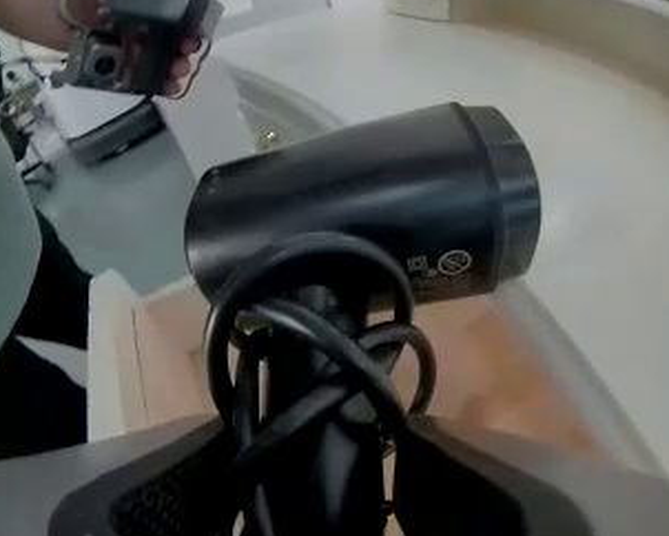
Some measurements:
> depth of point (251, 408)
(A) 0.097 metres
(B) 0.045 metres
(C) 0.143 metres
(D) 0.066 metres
(A)
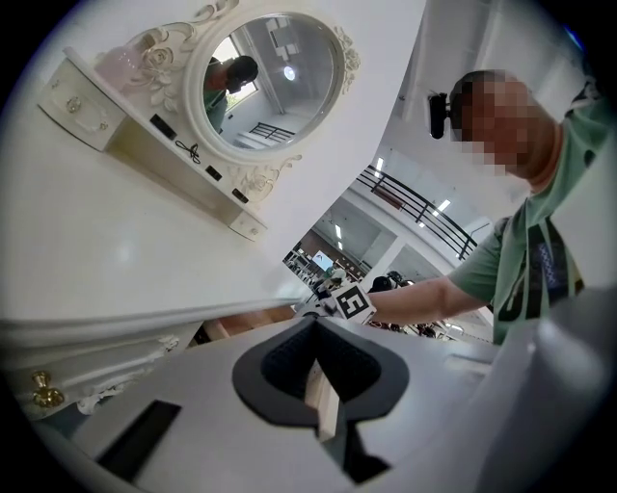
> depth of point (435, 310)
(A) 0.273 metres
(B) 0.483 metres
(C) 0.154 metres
(A)
